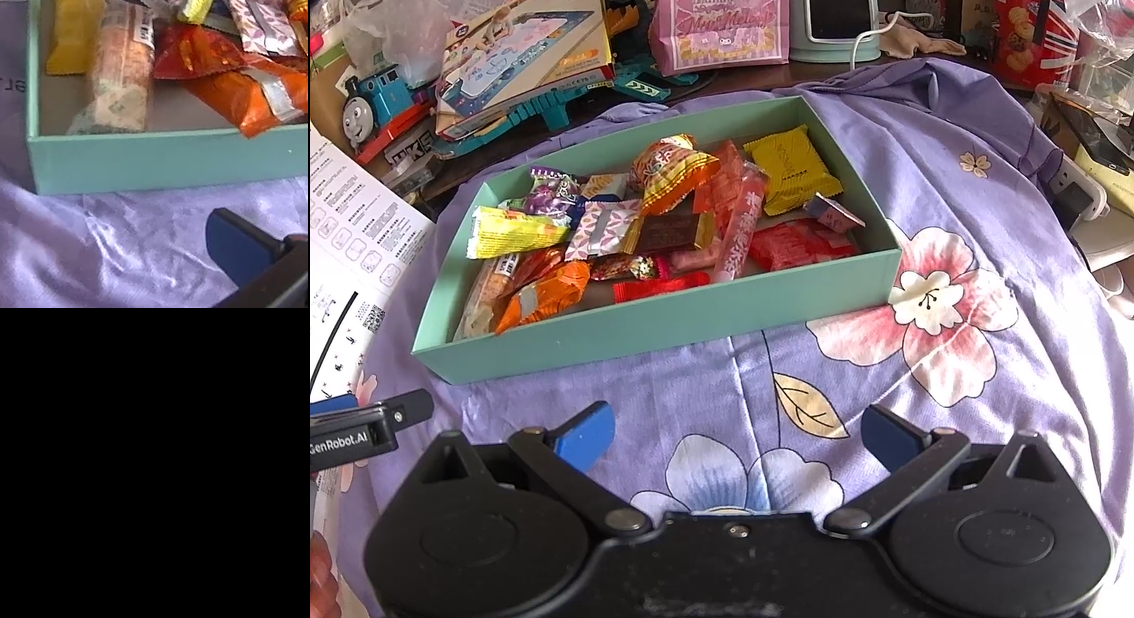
Can you tell me whether pixel (10, 218) or pixel (281, 192) is closer to the camera?

Pixel (10, 218)

distance from camera to pixel (292, 84)?

23.9 centimetres

Pixel (10, 218) and pixel (184, 260): distance?

10.0 centimetres

